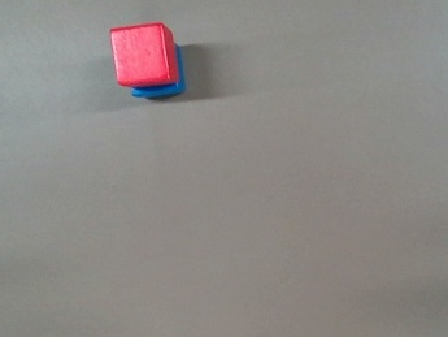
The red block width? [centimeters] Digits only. 5.5
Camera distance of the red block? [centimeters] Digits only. 45.3
